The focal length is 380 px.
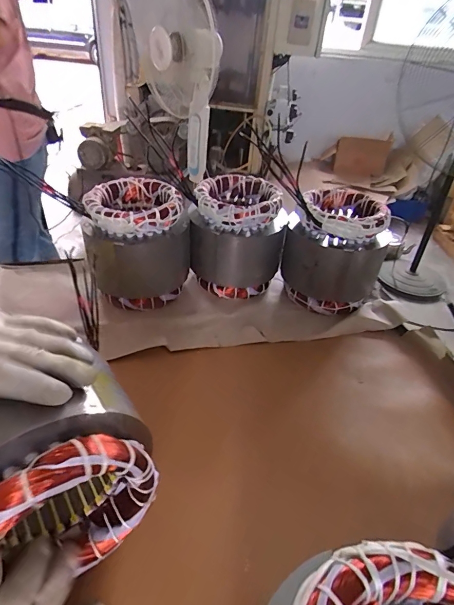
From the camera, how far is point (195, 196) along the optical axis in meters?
0.563

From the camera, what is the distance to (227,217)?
1.739ft

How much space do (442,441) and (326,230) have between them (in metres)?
0.293

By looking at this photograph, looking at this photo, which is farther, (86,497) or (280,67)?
(280,67)

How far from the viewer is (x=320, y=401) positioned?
47.7 centimetres

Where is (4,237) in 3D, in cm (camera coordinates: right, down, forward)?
(-74.4, -21.7, 127.2)

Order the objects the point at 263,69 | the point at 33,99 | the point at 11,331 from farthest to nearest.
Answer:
1. the point at 263,69
2. the point at 33,99
3. the point at 11,331

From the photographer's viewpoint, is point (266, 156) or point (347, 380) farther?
point (266, 156)

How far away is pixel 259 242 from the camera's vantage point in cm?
56.2

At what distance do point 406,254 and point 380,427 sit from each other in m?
2.482

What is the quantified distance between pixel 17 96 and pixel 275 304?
1.040 metres

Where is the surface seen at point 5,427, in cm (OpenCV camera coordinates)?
(-14.7, 8.3, 25.3)

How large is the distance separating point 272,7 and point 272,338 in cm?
221.1

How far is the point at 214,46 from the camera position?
123.7 cm

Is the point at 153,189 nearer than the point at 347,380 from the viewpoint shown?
No

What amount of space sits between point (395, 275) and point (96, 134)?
2039 millimetres

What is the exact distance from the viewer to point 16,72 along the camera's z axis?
3.553 feet

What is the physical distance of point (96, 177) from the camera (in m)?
2.268

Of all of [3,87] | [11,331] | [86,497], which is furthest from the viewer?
[3,87]

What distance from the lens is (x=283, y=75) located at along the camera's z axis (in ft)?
8.280

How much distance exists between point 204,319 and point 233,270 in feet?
0.286

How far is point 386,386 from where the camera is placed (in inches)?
19.44

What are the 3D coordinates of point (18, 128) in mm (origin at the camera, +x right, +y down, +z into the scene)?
(-604, -504, 1104)
